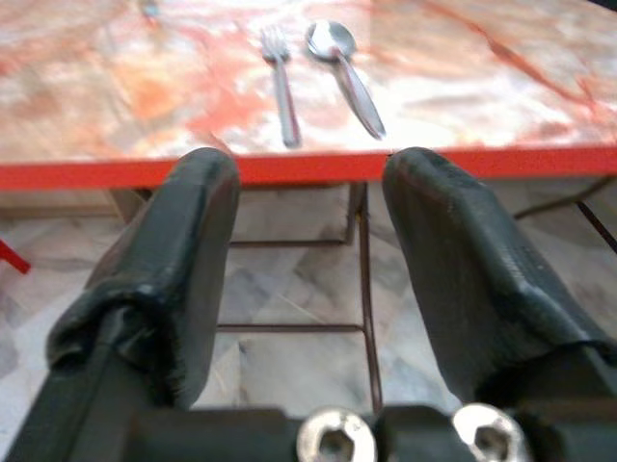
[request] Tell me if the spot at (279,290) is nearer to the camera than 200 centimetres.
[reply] yes
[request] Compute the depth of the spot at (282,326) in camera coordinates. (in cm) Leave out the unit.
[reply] 102.9
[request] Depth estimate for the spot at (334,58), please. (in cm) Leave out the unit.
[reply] 32.4
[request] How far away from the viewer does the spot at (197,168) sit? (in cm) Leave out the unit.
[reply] 8.0
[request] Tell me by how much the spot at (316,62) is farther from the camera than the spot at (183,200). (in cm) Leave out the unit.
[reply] 26.0
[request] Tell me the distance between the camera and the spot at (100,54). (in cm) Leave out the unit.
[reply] 37.4
